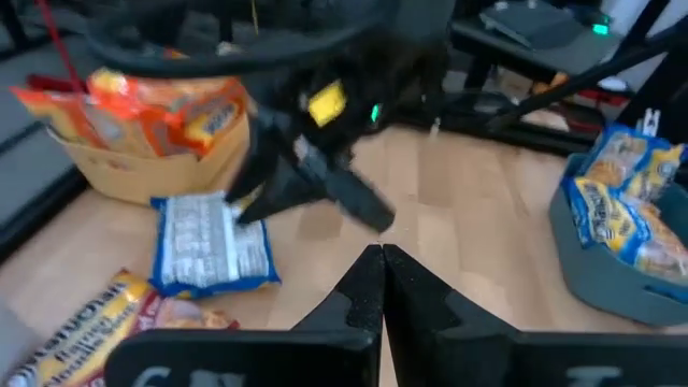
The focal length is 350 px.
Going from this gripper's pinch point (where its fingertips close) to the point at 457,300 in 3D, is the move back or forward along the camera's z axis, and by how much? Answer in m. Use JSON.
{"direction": "back", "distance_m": 0.040}

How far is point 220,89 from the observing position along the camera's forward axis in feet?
1.325

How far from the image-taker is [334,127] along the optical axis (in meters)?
0.243

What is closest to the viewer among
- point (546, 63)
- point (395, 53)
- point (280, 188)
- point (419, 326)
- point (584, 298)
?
point (419, 326)

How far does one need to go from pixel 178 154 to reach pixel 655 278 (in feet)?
1.556

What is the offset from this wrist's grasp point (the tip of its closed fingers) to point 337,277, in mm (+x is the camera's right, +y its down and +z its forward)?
(-21, 62, 244)

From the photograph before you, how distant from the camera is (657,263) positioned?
0.336m

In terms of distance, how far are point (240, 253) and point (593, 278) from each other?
0.358 metres

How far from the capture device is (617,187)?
0.427 metres

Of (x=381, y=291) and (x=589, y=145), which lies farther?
(x=589, y=145)

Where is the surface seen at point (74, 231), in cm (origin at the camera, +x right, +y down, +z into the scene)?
(-27.3, 3.4, 34.4)

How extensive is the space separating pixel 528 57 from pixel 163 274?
884 millimetres

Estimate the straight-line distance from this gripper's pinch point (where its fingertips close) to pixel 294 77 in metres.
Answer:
0.135

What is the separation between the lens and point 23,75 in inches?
78.63

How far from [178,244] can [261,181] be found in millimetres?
106

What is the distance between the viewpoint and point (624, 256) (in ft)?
1.135

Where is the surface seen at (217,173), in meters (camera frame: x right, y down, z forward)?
(-0.159, -0.030, 0.425)

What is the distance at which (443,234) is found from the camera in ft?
1.392

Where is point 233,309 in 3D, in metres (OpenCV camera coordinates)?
(-0.102, 0.100, 0.311)

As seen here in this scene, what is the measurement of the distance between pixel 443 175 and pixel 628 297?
25.6 cm

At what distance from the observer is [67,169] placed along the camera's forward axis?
37.4 centimetres

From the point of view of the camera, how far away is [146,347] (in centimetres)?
3.6

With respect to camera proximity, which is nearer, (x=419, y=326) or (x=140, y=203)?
(x=419, y=326)

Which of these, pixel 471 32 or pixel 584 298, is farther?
pixel 471 32

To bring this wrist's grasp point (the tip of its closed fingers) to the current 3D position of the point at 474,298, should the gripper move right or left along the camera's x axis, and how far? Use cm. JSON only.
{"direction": "right", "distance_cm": 12.3}

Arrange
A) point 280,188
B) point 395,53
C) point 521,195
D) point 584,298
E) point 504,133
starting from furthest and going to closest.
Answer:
point 504,133
point 521,195
point 584,298
point 280,188
point 395,53

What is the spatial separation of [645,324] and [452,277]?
21.5 centimetres
